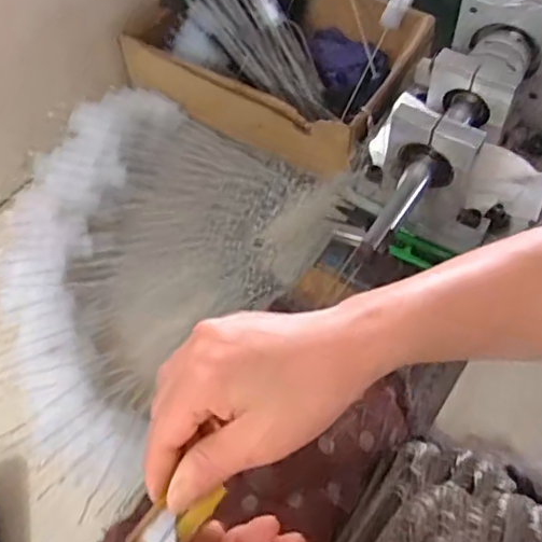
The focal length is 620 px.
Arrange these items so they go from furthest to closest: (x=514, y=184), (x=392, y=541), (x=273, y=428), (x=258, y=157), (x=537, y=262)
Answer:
(x=258, y=157), (x=514, y=184), (x=392, y=541), (x=537, y=262), (x=273, y=428)

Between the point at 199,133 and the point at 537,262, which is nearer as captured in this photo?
the point at 537,262

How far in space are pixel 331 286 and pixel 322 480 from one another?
146mm

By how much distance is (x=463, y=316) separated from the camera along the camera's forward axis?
331 millimetres

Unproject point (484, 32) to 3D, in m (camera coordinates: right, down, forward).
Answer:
(0.174, -0.197, 0.495)

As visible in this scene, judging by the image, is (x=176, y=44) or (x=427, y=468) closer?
(x=427, y=468)

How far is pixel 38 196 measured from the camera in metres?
0.548

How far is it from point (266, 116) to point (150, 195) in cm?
13.4

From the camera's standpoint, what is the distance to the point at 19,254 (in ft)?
1.645

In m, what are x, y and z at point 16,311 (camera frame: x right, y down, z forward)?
(-0.202, 0.029, 0.489)

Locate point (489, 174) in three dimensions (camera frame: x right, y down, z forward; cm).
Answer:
(16.8, -8.0, 48.9)

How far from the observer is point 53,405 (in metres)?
0.466

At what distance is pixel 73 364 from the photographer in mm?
484

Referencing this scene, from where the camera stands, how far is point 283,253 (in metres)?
0.583

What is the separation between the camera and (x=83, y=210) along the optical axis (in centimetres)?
55.7

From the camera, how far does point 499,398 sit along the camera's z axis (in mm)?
508

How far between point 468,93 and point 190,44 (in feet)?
1.071

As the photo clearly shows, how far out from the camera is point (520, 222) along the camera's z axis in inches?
19.43

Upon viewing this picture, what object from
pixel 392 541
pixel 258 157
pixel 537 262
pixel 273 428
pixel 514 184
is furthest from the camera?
pixel 258 157

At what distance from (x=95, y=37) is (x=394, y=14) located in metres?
0.314

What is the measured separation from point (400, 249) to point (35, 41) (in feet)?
1.276

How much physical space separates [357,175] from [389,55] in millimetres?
204

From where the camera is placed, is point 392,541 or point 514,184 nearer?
point 392,541
